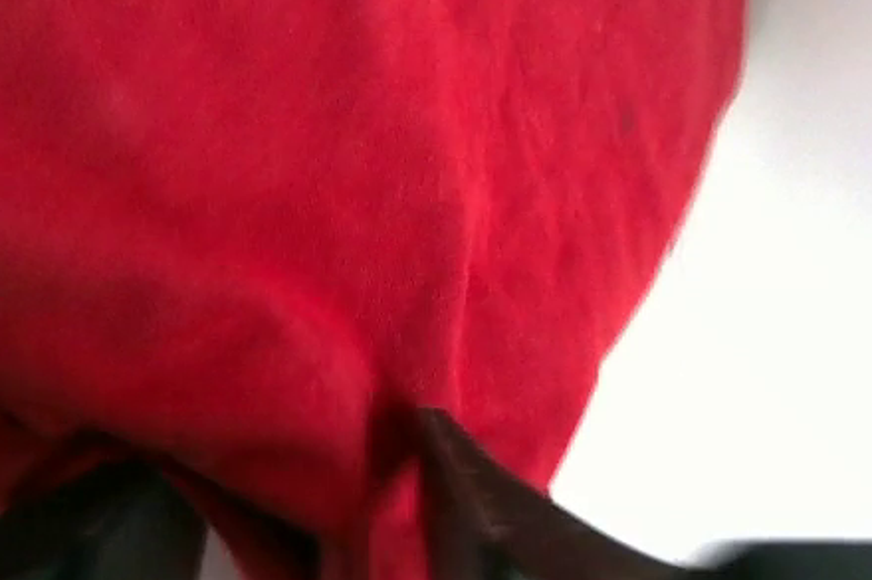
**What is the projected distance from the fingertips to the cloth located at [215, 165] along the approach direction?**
1.1 cm

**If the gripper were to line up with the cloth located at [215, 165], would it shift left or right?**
left

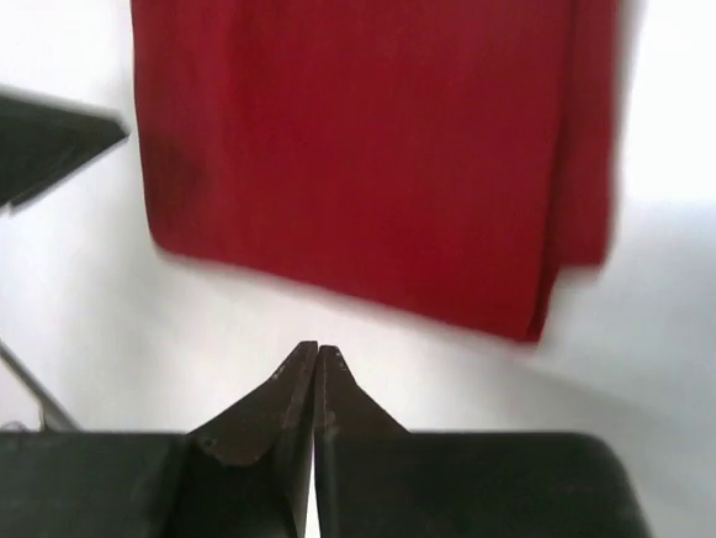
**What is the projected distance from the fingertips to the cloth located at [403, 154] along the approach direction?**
10.2 cm

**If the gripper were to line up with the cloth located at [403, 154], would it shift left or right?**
right

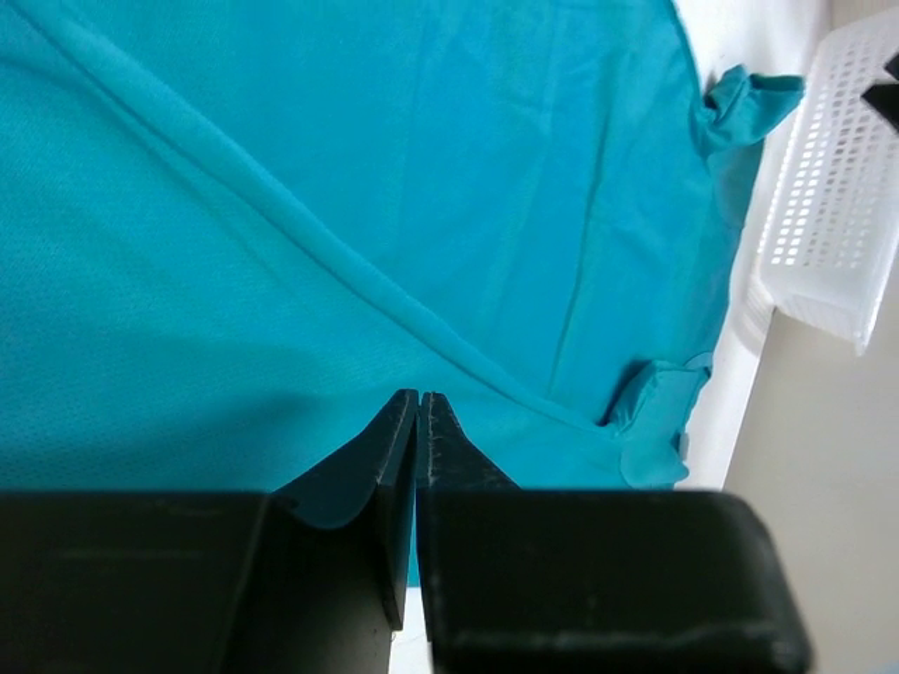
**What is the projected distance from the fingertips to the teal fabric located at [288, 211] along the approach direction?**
4.4 cm

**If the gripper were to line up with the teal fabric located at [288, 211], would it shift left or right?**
left

